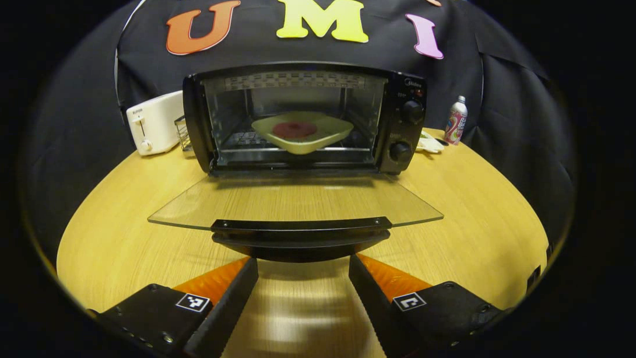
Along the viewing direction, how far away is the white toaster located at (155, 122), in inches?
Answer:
10.8 in.
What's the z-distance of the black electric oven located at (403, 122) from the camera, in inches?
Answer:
8.9 in.
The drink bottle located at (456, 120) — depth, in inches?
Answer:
16.6 in.
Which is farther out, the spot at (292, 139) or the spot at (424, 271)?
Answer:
The spot at (292, 139).
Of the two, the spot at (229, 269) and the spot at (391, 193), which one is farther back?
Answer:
The spot at (391, 193).
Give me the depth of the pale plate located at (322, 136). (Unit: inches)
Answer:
10.6 in.
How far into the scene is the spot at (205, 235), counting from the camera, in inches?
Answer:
7.2 in.
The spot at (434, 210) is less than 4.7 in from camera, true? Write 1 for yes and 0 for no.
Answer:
0
